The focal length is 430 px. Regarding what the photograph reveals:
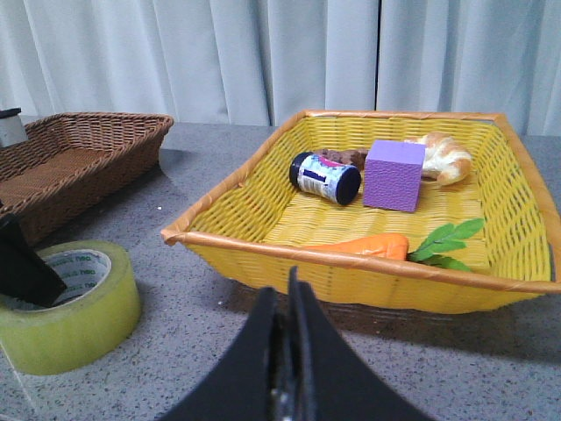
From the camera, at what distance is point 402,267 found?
11.23 inches

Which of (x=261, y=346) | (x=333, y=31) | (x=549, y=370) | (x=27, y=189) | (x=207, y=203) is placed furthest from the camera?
(x=333, y=31)

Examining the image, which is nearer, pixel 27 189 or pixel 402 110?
pixel 27 189

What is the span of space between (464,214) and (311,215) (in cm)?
16.7

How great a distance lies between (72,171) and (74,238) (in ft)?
0.61

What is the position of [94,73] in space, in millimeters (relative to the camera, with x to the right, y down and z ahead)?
(-381, -263, 903)

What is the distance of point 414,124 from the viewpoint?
1.982ft

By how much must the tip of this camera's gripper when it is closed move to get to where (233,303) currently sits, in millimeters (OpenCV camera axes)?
(-42, 59, 267)

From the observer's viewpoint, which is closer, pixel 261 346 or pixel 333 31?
pixel 261 346

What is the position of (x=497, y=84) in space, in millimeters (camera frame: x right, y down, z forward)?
(344, -181, 682)

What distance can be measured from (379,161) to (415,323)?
186 mm

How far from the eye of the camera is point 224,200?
425mm

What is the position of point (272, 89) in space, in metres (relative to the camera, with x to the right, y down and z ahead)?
(-0.010, -0.206, 0.799)

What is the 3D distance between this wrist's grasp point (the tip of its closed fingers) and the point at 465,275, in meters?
0.20

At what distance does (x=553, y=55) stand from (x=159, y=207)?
602 millimetres

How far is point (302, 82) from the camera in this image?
77.4cm

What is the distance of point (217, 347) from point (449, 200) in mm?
319

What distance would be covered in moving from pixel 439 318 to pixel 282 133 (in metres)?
0.32

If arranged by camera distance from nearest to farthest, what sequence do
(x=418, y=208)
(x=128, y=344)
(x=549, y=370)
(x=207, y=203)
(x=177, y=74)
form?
(x=549, y=370), (x=128, y=344), (x=207, y=203), (x=418, y=208), (x=177, y=74)

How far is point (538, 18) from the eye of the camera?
62.7cm

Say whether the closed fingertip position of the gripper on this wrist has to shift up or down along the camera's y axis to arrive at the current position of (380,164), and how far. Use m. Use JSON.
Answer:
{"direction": "up", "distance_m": 0.071}

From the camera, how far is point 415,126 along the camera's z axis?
604 millimetres

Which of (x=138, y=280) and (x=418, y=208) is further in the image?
(x=418, y=208)

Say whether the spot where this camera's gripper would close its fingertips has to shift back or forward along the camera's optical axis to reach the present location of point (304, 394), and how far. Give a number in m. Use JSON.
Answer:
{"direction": "back", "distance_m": 0.047}

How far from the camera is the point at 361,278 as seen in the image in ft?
1.00

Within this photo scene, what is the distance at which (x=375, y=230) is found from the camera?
46.0cm

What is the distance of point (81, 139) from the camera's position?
0.73 metres
